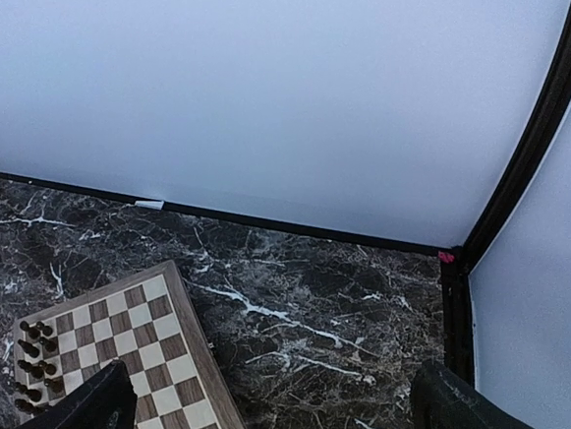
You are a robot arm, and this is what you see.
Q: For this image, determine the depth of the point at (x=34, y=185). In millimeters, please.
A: 626 millimeters
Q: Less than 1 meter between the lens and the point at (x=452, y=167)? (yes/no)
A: yes
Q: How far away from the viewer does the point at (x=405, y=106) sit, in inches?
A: 15.4 inches
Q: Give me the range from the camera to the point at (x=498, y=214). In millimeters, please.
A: 445 millimeters
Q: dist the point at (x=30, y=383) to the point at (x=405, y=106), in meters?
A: 0.612 meters
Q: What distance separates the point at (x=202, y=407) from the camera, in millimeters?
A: 327 millimeters
